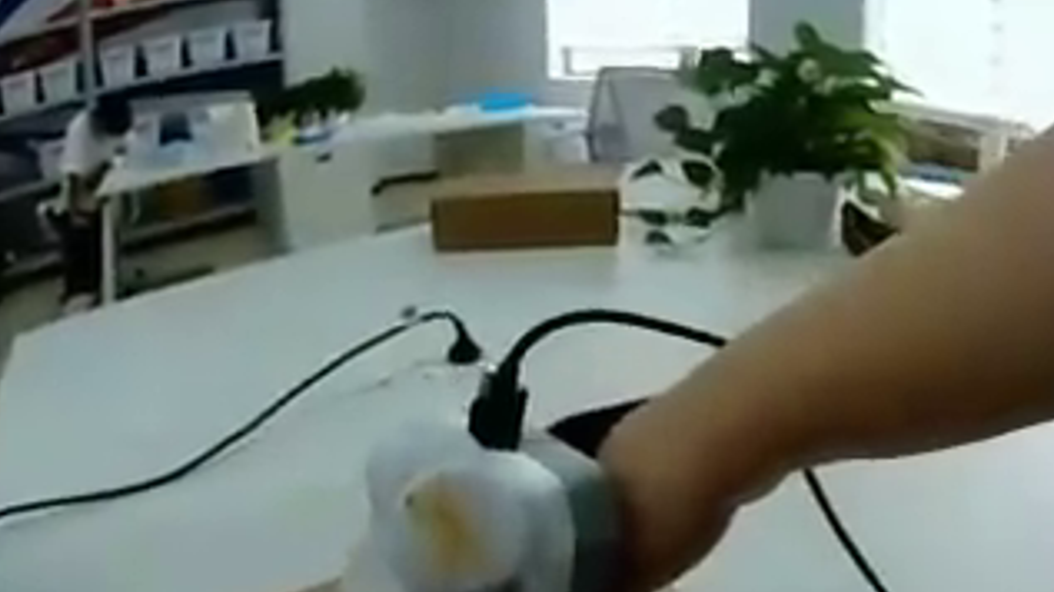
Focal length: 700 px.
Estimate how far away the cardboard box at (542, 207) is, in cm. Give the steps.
Physical size ≈ 29.1 cm
Edges: (430, 213), (619, 204)
Size in pixels = √((619 − 430)² + (213 − 204)²) = 189 px
Depth = focal length × physical size ÷ size in pixels = 700 × 29.1 ÷ 189 = 107.8 cm
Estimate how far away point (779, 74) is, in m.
1.01
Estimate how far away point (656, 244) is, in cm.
106.8
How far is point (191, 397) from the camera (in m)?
0.64
